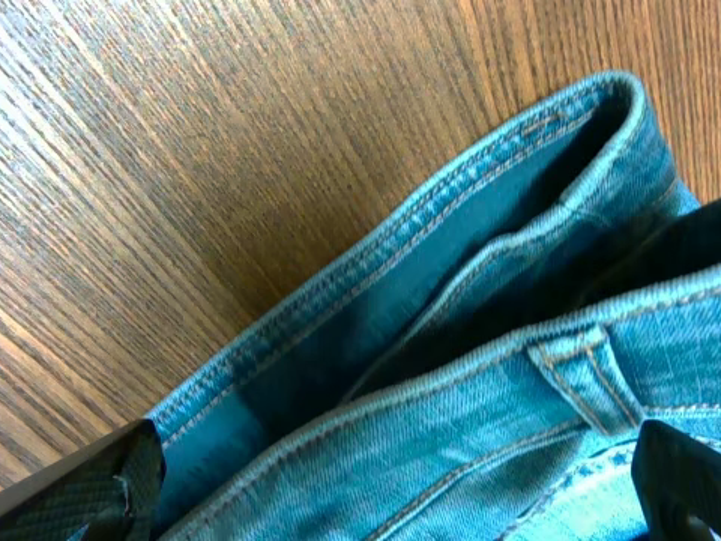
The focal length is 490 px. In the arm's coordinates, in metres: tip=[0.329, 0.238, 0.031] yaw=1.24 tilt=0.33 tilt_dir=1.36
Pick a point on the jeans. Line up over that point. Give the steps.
Jeans: pixel (392, 350)
Where the gripper would land: (384, 413)
Error right in the image ≈ 0.010 m
Error up in the image ≈ -0.003 m
Image right, in the arm's axes = (cos(yaw), sin(yaw)) = (cos(1.24), sin(1.24)) = (0.325, 0.946)
Image up, in the arm's axes = (-sin(yaw), cos(yaw)) = (-0.946, 0.325)
Move = error right · image right + error up · image up = 0.010 · (0.325, 0.946) + (-0.003) · (-0.946, 0.325) = (0.006, 0.008) m
Target = tip + move = (0.329, 0.238) + (0.006, 0.008) = (0.335, 0.246) m
Length of the move = √(0.006² + 0.008²) = 0.010 m
Lined up to begin with (within 0.02 m)? 0.010 < 0.02, so yes
